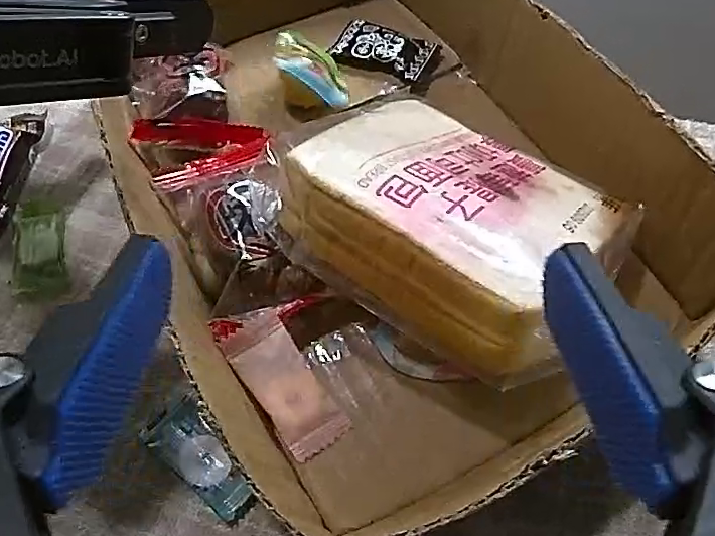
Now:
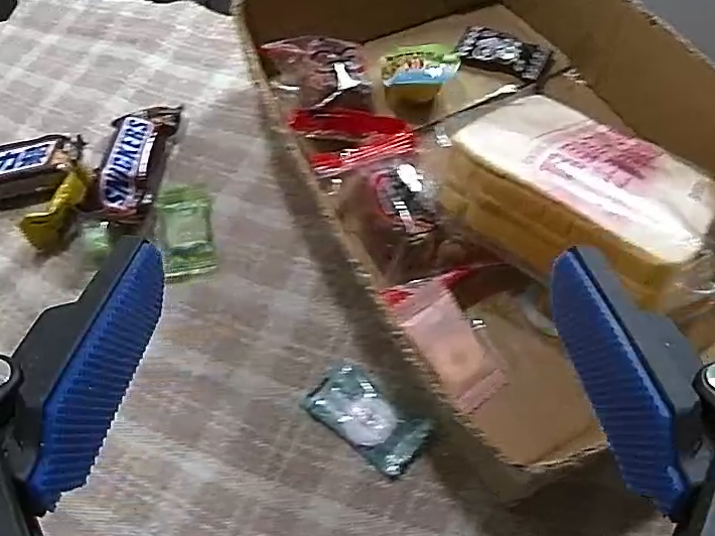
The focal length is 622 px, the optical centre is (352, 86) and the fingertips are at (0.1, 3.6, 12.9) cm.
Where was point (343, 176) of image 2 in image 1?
[188, 192]
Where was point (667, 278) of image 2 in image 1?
[525, 327]
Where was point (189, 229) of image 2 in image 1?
[42, 244]
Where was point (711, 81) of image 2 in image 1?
[609, 84]
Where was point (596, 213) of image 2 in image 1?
[442, 247]
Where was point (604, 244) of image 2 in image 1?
[453, 284]
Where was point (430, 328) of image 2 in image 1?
[262, 366]
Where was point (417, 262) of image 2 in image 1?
[260, 289]
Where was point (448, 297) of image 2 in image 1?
[283, 332]
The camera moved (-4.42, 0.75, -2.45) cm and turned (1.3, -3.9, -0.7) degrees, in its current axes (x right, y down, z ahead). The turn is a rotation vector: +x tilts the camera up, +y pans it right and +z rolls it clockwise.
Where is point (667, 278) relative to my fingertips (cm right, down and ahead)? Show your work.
Same point in image 1: (525, 327)
Lens distortion: too large to triangulate
Depth by eye: about 17.2 cm
Right of the camera: about 10.0 cm
Down from the camera: about 6.1 cm
Offset = (right, down, depth) - fingertips = (10.0, 6.1, 17.2) - (0.1, 3.6, 12.9) = (9.9, 2.5, 4.3) cm
Would closing now pinch that exact spot? no
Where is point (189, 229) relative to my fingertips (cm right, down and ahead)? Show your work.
Same point in image 1: (42, 244)
Lens distortion: too large to triangulate
Depth by eye: about 26.5 cm
Right of the camera: about -7.3 cm
Down from the camera: about 6.3 cm
Offset = (right, down, depth) - fingertips = (-7.3, 6.3, 26.5) - (0.1, 3.6, 12.9) = (-7.4, 2.7, 13.6) cm
Would closing now pinch that exact spot? no
